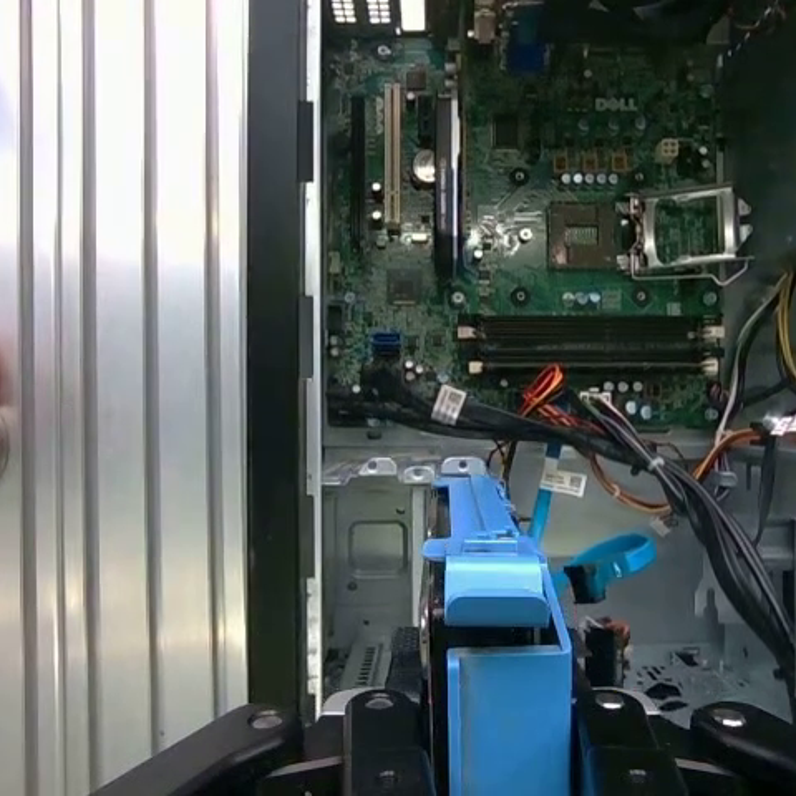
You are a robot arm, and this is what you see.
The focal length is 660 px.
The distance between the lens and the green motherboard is 16.0 inches.
